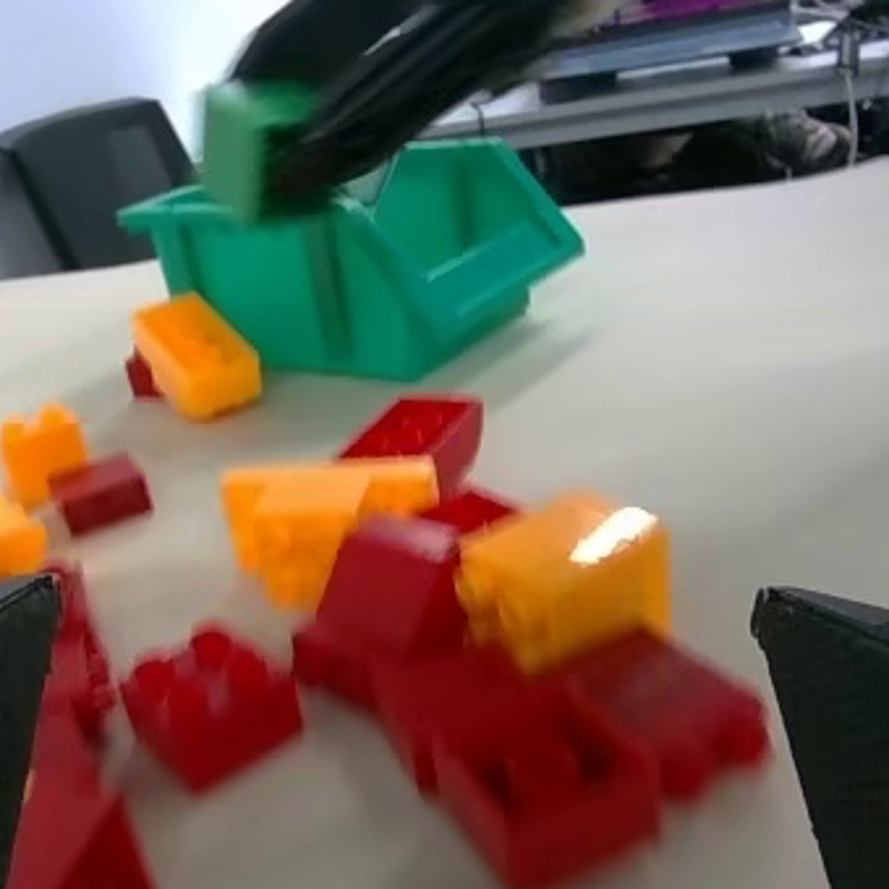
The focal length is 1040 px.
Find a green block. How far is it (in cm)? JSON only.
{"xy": [380, 288], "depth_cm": 43.4}
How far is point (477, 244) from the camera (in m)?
0.510
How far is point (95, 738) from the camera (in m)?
0.256
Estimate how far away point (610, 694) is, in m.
0.212
